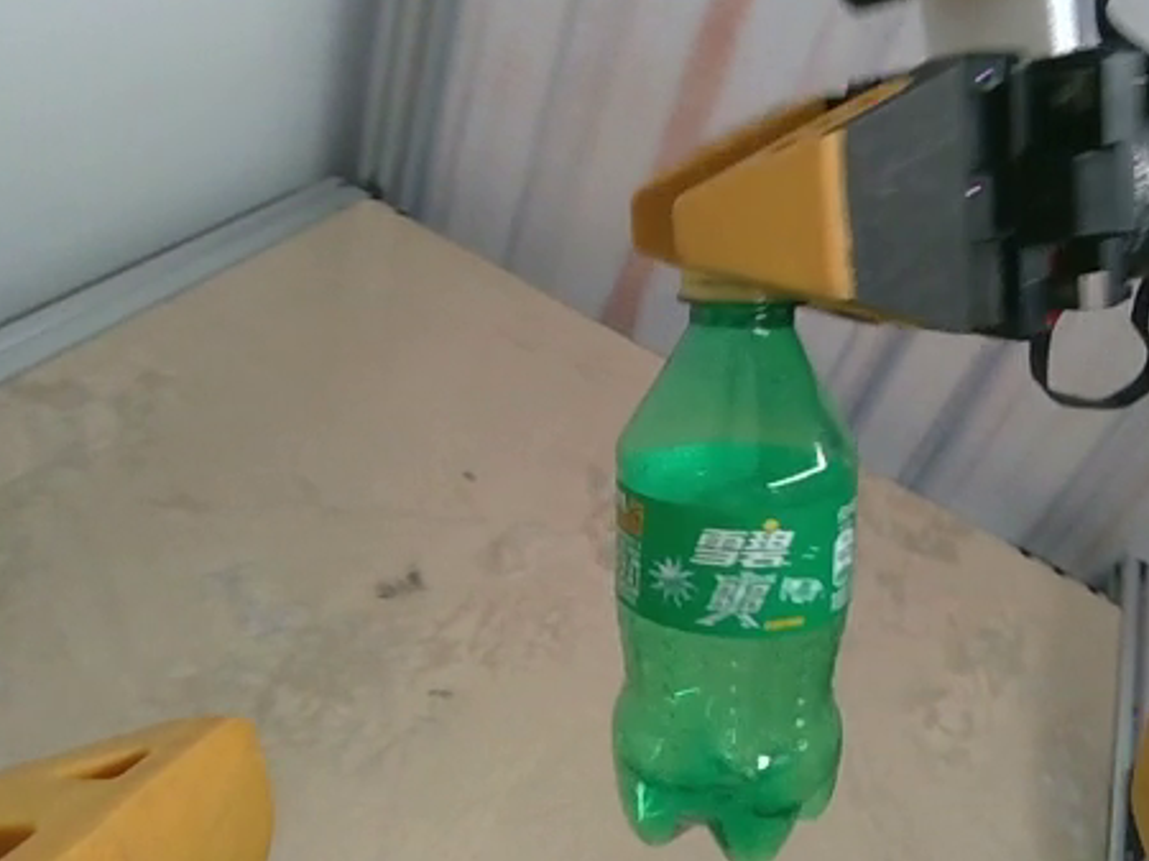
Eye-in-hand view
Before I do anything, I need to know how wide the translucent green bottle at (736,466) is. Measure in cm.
5.7 centimetres
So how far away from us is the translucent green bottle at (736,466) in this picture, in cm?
23.2 centimetres
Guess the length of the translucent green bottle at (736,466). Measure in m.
0.145 metres
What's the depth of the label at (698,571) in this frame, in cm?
23.3 centimetres
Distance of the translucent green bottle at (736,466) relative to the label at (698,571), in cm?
2.6 centimetres
